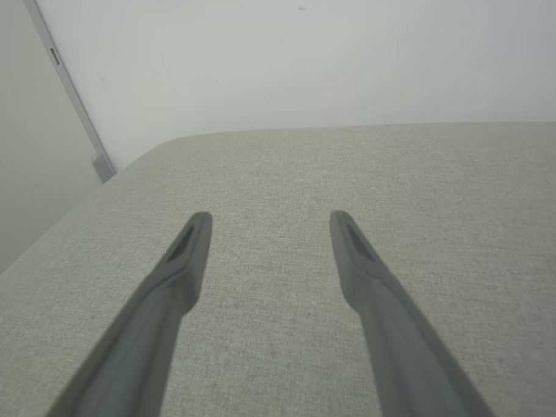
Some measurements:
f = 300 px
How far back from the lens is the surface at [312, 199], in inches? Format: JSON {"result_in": 11.9}
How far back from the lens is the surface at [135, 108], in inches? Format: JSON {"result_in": 30.3}
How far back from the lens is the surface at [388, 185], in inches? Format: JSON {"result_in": 11.9}
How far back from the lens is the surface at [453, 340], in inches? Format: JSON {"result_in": 7.0}
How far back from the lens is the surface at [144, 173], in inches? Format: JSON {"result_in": 17.2}
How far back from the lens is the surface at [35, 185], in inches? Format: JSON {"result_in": 27.4}
